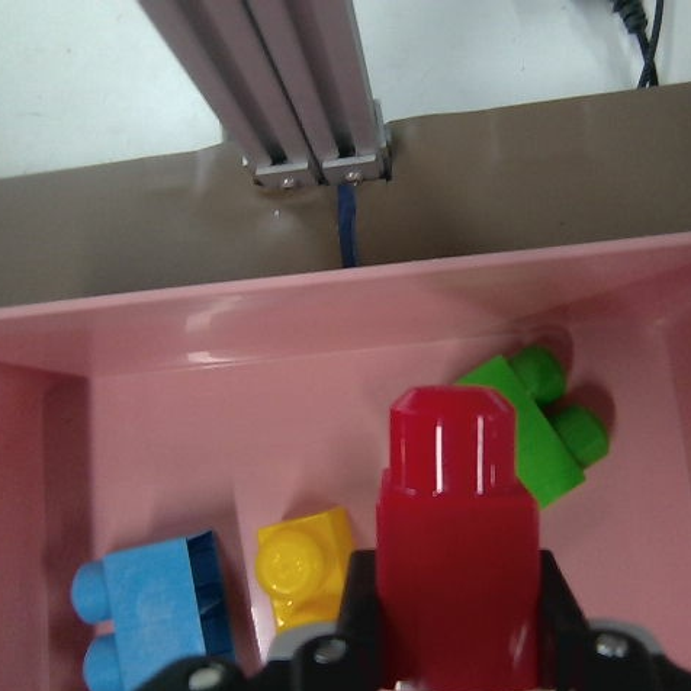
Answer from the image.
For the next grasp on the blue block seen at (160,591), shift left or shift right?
left
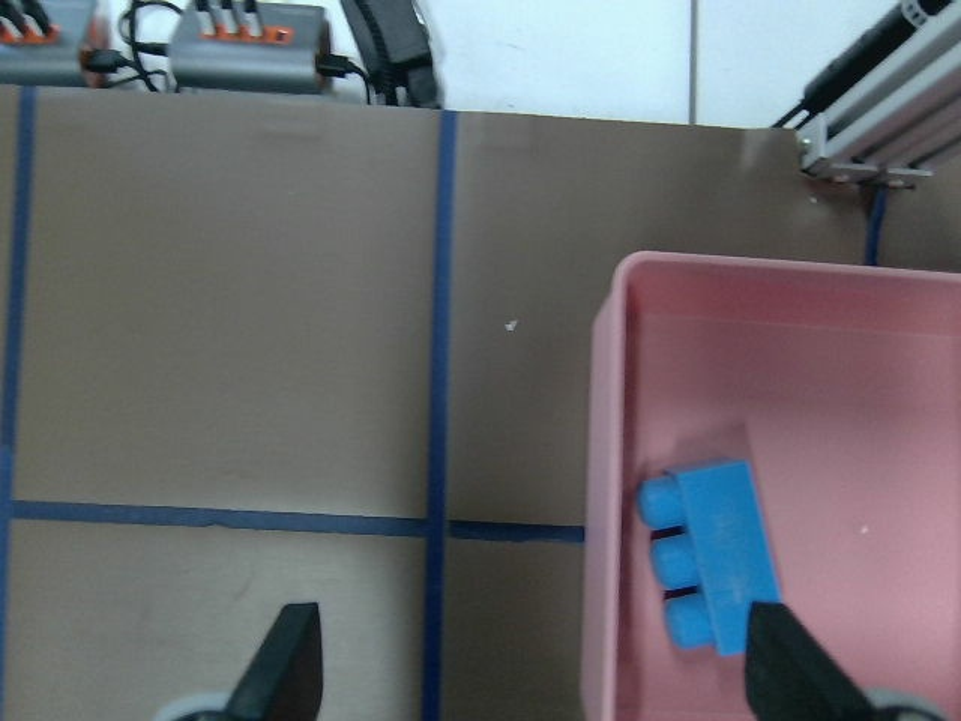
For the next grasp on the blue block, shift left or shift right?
right
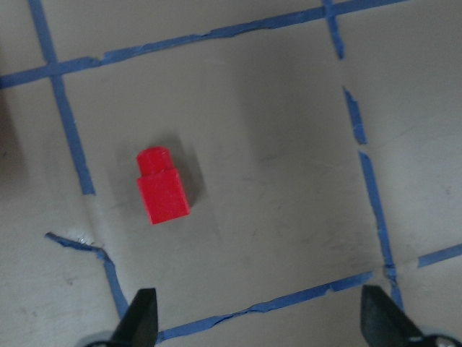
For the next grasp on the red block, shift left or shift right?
left
